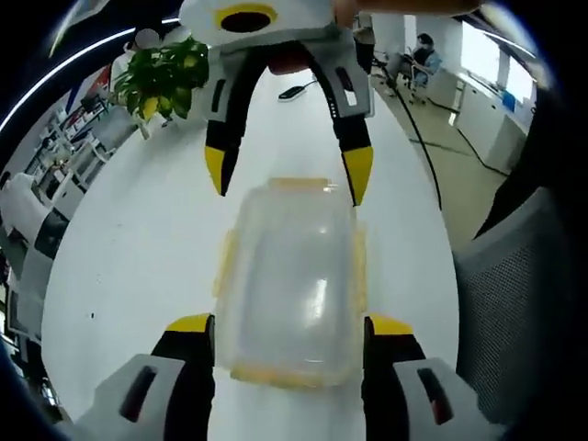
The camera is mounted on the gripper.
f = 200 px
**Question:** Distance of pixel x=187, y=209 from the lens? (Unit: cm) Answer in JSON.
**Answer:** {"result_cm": 29.4}

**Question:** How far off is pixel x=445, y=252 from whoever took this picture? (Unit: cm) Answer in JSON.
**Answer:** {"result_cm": 19.8}

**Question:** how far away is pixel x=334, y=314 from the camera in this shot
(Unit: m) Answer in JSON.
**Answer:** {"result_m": 0.185}

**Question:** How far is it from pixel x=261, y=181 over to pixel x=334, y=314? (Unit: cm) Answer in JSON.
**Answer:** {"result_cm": 22.2}

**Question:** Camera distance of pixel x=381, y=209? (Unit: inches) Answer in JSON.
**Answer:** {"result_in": 9.7}

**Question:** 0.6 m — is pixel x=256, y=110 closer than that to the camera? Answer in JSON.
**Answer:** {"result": true}

